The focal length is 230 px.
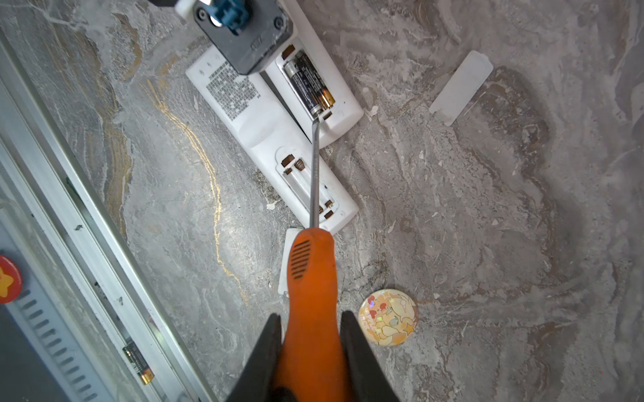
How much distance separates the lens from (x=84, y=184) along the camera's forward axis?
0.704 feet

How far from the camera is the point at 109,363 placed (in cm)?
23.1

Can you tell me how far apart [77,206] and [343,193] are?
0.25 metres

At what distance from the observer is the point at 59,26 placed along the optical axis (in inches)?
7.88

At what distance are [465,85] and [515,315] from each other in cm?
21.6

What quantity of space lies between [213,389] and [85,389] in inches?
5.23

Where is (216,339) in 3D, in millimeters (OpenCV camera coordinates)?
(-93, 136, 230)

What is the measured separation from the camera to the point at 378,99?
20.4cm

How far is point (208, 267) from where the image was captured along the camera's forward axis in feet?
0.73

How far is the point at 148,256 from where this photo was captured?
22.1cm

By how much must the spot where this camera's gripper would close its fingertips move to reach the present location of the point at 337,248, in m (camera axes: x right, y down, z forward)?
(0.031, -0.004, 0.125)

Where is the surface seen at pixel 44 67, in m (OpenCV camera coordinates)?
(-0.238, -0.112, 0.204)

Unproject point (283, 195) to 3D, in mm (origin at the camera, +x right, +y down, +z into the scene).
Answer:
(-20, -2, 191)

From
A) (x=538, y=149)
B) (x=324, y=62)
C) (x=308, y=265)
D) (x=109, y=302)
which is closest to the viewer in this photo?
(x=308, y=265)

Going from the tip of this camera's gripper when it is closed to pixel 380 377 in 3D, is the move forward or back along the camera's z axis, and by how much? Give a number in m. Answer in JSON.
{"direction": "back", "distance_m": 0.033}

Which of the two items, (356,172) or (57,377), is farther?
(57,377)

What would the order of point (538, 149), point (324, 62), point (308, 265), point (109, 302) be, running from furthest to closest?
point (109, 302)
point (538, 149)
point (324, 62)
point (308, 265)

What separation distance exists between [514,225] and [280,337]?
250 millimetres

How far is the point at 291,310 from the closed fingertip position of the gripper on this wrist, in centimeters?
2.0

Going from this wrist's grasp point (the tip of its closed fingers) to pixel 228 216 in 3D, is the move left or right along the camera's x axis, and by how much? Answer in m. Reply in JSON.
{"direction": "left", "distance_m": 0.075}

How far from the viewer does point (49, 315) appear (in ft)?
0.74

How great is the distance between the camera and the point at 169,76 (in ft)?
0.67

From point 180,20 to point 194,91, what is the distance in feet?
0.19

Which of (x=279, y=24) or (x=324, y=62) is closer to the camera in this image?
(x=279, y=24)

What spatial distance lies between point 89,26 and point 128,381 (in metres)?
0.32

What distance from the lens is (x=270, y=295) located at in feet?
0.74
